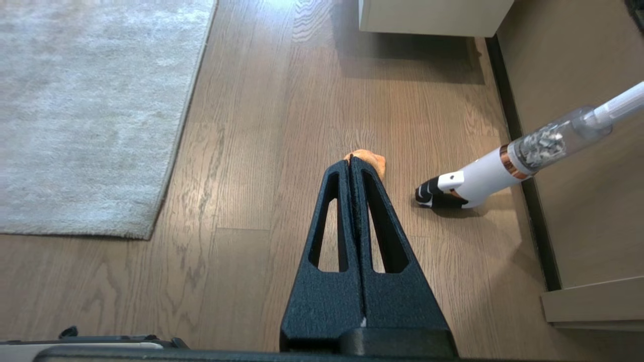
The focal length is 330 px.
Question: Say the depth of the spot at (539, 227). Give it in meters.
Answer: Close to 0.75m.

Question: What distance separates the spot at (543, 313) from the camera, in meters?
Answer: Approximately 0.69m.

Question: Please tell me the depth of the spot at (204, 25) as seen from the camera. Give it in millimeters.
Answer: I'd say 1047mm.

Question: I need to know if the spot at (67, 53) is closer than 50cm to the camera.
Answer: no

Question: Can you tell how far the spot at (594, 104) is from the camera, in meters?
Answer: Roughly 0.62m from the viewpoint.

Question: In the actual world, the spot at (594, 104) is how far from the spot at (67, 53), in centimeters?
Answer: Just about 138cm.

